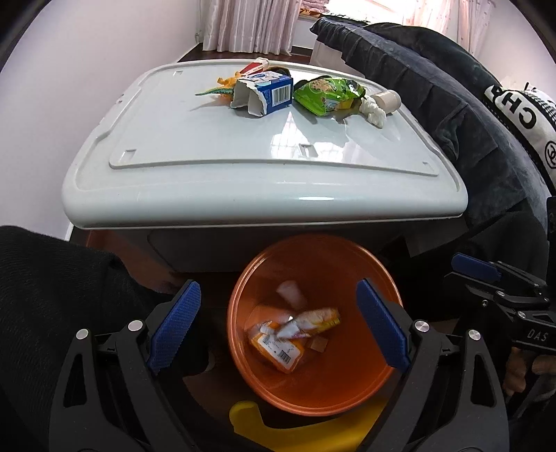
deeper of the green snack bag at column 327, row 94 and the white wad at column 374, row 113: white wad
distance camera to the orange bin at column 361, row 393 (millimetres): 194
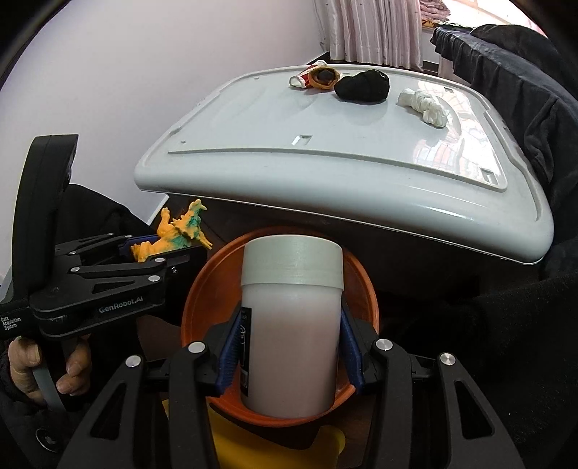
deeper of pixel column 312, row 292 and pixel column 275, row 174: pixel column 275, row 174
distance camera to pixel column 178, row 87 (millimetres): 560
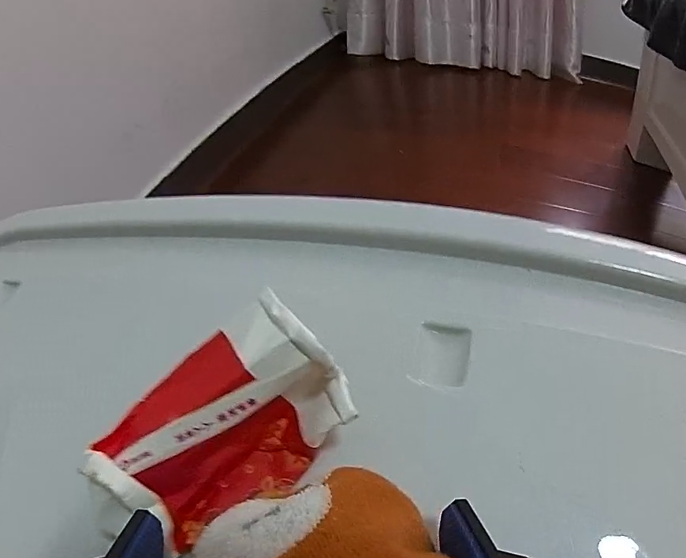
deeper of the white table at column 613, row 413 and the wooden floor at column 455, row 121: wooden floor
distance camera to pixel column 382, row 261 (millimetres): 204
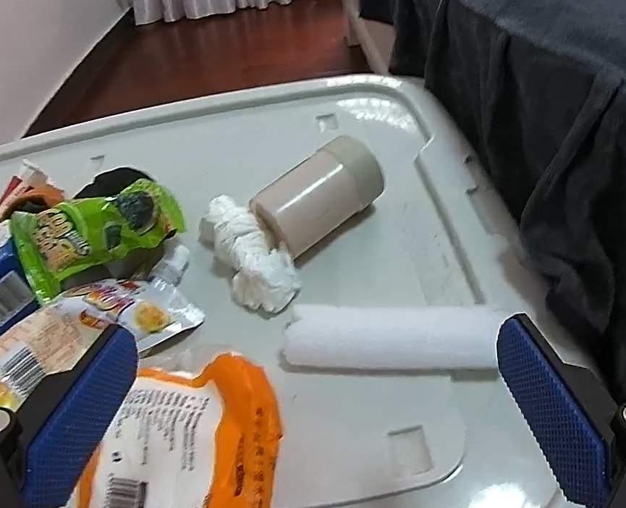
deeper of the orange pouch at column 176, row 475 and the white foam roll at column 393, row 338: white foam roll
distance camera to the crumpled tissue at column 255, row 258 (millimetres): 253
